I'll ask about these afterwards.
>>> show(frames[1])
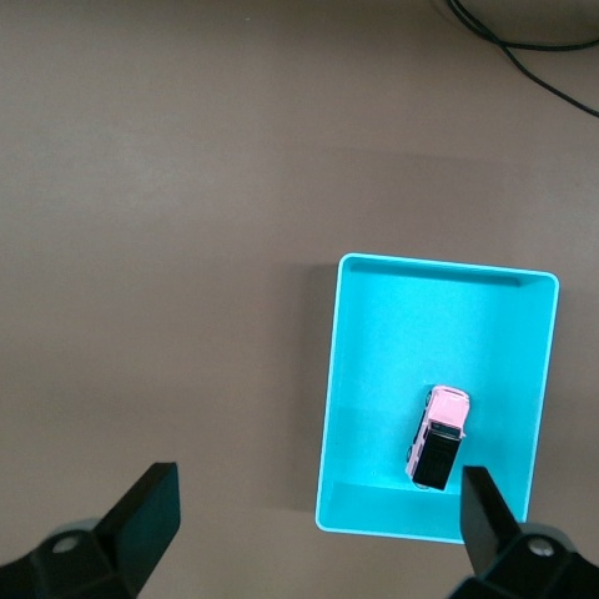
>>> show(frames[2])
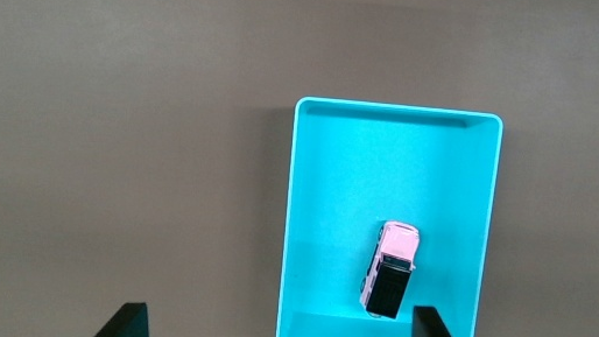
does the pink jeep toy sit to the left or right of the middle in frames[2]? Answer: right
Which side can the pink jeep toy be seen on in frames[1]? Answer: right
